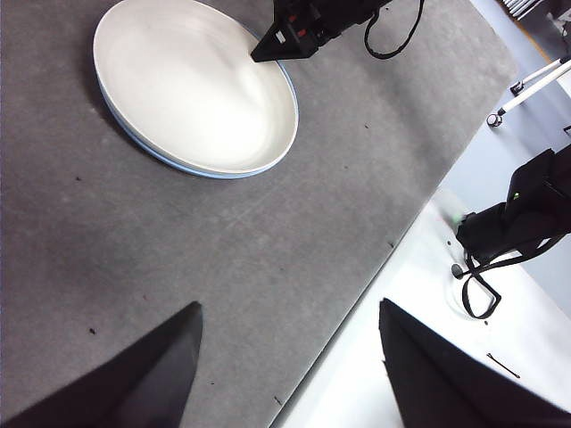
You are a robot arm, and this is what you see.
1. From the wrist camera view, how far is the white plate at column 212, row 111 from the fingertips?
A. 57.8 cm B. 19.1 cm C. 33.2 cm
C.
